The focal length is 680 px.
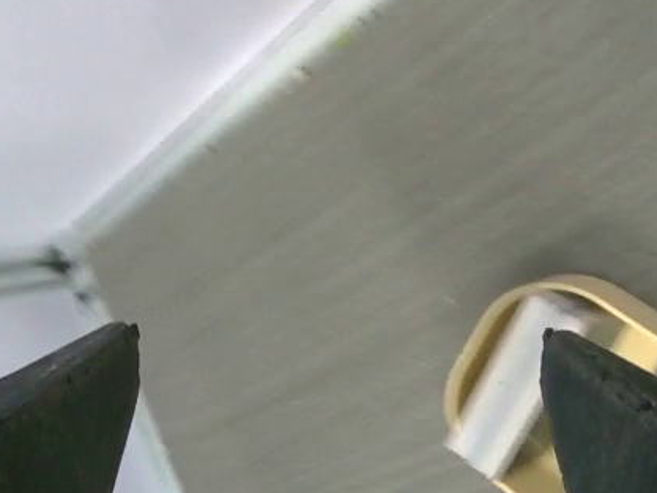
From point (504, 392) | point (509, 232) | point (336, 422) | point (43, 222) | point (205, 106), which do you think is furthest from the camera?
point (43, 222)

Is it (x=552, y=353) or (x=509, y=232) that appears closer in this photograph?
(x=552, y=353)

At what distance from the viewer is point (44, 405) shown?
0.102m

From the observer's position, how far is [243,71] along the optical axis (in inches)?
17.24

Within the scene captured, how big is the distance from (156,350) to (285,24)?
25.2 centimetres

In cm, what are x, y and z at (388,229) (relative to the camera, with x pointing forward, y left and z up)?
(38.0, -3.4, 1.0)

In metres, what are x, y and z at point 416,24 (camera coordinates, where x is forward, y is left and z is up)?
(0.358, -0.047, 0.117)

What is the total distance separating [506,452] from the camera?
11.51 inches

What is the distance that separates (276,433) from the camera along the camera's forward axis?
0.448m

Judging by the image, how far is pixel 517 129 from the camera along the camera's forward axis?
333mm

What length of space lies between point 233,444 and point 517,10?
330mm

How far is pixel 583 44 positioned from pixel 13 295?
483mm

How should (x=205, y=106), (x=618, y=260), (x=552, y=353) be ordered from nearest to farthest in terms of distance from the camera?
(x=552, y=353)
(x=618, y=260)
(x=205, y=106)

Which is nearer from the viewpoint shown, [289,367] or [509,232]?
[509,232]

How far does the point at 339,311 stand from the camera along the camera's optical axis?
40.7cm

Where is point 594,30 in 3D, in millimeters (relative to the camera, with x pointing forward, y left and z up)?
(307, -122, 99)

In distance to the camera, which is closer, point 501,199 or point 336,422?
point 501,199

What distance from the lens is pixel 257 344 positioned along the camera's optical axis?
1.469 feet

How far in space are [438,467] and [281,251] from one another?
158 millimetres

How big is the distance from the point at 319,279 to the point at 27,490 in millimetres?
317

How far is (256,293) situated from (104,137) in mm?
147

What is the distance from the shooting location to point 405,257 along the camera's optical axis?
0.376 m

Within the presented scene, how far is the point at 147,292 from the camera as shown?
50.3 centimetres
